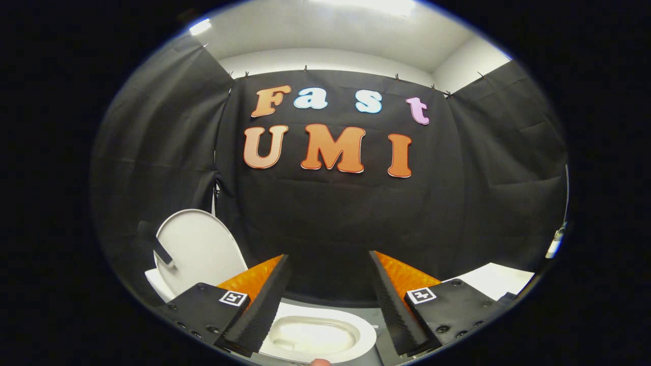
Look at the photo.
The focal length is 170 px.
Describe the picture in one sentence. A fisheye view shows a two-fingered gripper in front of a toilet-like white fixture, with black cloth behind it bearing colourful letters.
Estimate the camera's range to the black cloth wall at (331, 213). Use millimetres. About 1061 mm from the camera.
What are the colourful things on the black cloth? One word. Letters
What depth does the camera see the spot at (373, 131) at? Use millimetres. The camera is 1047 mm from the spot at (373, 131).
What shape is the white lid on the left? It is oval.
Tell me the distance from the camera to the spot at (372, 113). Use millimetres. 1049 mm, roughly.
